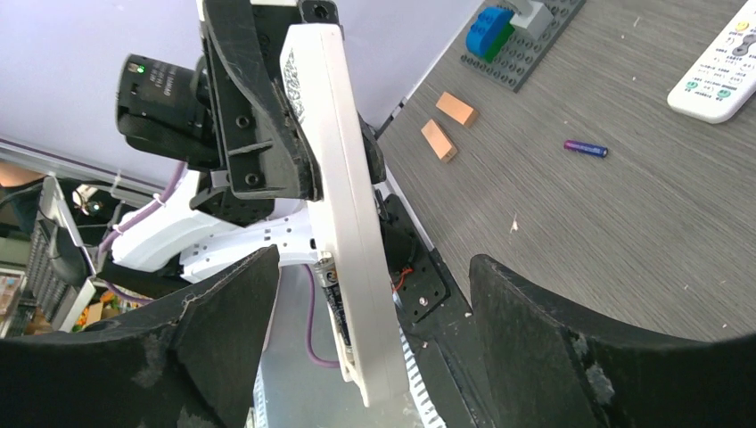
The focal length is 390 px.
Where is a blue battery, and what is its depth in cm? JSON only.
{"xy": [576, 146], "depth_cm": 39.8}
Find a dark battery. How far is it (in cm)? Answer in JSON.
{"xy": [324, 267], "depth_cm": 15.1}
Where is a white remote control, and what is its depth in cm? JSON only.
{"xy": [712, 91], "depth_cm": 31.1}
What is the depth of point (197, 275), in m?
0.482
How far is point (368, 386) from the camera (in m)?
0.143
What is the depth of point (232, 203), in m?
0.334
